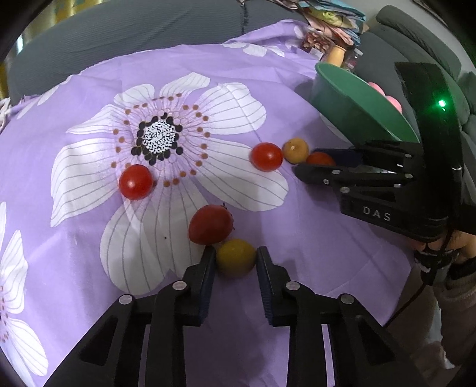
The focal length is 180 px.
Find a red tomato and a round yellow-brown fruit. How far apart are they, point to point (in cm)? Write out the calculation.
Red tomato: at (210, 225), depth ≈ 11.2 cm
Round yellow-brown fruit: at (235, 255), depth ≈ 10.7 cm
Offset in the image plane ≈ 2.4 cm
Depth offset = 11.2 − 10.7 = 0.5 cm
Straight-line distance = √(offset in the image plane² + depth offset²) = √(2.4² + 0.5²) = 2.5 cm
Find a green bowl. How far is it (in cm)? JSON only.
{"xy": [364, 116], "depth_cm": 14.3}
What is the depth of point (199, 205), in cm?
14.1
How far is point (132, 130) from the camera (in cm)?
13.9
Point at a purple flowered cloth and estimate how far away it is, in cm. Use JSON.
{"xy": [184, 112], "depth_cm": 16.0}
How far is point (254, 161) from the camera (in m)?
0.161
